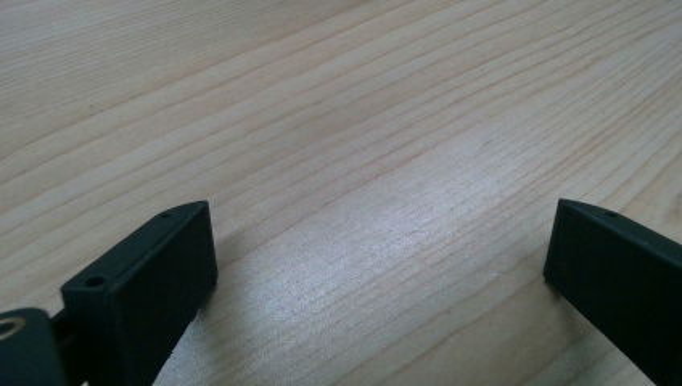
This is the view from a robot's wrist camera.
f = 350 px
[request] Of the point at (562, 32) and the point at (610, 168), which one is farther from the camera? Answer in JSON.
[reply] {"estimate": "point at (562, 32)"}
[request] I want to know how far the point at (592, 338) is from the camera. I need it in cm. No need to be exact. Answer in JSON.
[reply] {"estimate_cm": 9}
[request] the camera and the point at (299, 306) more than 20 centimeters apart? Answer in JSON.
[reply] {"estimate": false}
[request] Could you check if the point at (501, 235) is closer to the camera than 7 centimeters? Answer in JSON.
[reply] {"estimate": false}
